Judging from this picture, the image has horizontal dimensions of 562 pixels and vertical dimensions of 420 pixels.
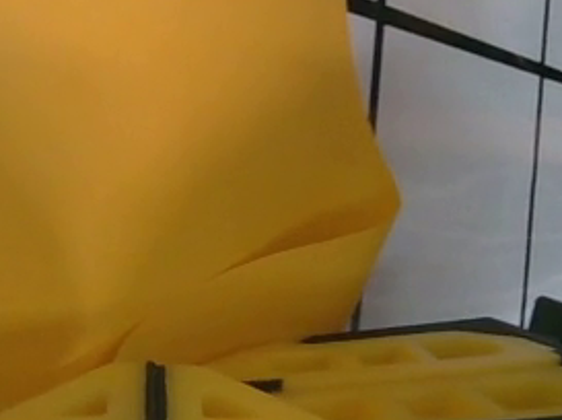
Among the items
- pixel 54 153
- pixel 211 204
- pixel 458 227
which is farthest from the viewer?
pixel 458 227

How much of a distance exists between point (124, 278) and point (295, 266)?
1.48 inches

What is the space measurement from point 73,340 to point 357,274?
0.213 ft

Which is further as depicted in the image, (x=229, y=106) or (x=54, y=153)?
(x=229, y=106)

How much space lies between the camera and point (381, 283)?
0.180 meters

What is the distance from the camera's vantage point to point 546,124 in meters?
0.258

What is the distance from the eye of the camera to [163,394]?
0.275 feet

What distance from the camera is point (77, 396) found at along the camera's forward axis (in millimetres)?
82

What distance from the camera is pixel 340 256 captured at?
151 millimetres

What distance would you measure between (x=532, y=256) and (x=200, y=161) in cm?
16.2

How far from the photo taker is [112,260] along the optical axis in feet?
0.360

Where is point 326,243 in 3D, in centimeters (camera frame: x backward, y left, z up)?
(-14.8, -0.7, -0.6)

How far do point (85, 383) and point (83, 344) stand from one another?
2.4 cm

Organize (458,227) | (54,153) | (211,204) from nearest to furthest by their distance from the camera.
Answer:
1. (54,153)
2. (211,204)
3. (458,227)

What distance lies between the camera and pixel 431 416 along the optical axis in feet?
0.358

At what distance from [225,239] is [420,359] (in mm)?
33

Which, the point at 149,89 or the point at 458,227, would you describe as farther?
the point at 458,227

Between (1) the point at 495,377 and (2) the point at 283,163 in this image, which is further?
(2) the point at 283,163

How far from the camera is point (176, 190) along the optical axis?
4.68 inches

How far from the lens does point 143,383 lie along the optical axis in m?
0.086

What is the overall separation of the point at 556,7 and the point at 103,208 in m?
0.192

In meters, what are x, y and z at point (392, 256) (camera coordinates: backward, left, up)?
(-0.183, -0.023, -0.009)

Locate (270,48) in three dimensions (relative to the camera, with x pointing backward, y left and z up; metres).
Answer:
(-0.134, 0.002, 0.027)
